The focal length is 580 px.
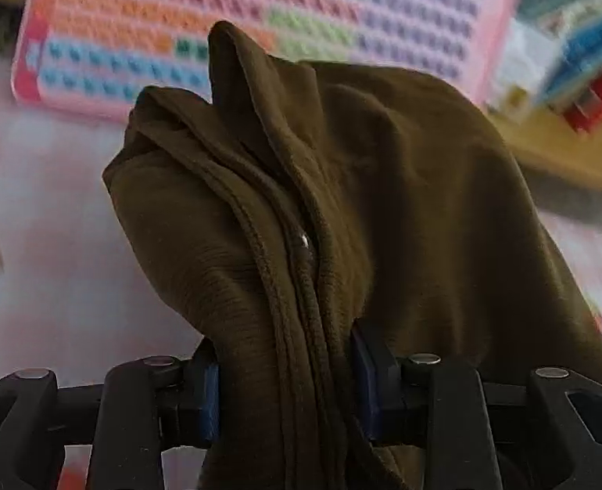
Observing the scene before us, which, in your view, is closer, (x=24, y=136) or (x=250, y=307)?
(x=250, y=307)

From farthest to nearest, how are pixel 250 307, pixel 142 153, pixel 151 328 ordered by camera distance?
pixel 151 328
pixel 142 153
pixel 250 307

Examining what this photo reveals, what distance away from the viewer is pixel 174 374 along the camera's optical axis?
0.103 metres

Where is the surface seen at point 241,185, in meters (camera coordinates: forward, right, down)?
(0.138, -0.014, -0.014)

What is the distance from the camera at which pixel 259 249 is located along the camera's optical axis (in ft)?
0.421

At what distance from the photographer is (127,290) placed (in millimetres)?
258

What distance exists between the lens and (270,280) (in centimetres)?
12.6

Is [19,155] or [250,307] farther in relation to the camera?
[19,155]

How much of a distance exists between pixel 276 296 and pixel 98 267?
16.1 cm

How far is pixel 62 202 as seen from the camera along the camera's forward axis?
0.274 meters

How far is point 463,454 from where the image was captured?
0.241ft

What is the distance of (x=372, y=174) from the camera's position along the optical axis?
0.547ft

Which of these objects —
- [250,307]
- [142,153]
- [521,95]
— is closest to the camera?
[250,307]

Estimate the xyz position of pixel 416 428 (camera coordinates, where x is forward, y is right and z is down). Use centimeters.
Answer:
(10.2, 2.1, 3.4)

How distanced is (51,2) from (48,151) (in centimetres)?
8.3

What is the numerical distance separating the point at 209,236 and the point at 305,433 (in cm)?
4.9

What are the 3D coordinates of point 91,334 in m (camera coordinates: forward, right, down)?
(0.236, -0.089, 0.039)

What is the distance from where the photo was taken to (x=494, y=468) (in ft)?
0.229

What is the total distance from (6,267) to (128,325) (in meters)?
0.061

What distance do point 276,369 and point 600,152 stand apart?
51.4 centimetres

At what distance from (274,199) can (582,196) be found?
0.479 m

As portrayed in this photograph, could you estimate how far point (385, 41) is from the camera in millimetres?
356

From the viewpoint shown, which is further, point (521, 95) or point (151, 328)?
point (521, 95)
